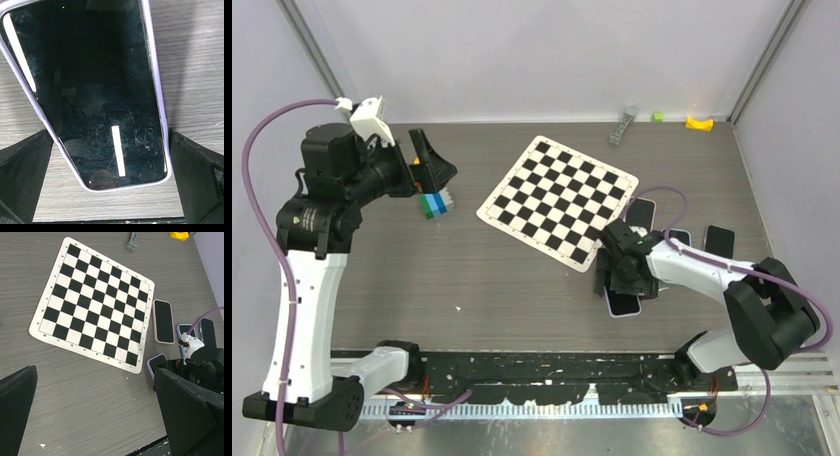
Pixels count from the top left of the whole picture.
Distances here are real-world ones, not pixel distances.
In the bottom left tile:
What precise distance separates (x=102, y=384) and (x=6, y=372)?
24.3 centimetres

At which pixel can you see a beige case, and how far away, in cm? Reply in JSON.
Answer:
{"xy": [163, 321], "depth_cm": 68.9}

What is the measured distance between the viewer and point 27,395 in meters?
0.126

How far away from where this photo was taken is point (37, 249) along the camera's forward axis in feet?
1.809

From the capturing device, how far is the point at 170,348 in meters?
0.688

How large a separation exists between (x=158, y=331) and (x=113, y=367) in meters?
0.210

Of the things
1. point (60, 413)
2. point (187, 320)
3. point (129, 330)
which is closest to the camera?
point (60, 413)

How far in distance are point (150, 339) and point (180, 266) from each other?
36.5 cm

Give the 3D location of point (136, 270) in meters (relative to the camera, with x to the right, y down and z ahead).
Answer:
(0.083, -0.255, 0.702)

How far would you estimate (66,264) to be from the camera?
0.581 meters

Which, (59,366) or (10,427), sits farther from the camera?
(59,366)

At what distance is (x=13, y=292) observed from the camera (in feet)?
1.618

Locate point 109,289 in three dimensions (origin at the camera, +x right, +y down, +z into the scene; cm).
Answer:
(-0.9, -16.9, 62.9)

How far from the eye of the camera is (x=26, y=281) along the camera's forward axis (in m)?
0.515

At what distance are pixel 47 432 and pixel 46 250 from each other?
486 millimetres

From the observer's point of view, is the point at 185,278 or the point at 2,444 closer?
the point at 2,444

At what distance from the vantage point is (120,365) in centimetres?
58.3

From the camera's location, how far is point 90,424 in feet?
1.656
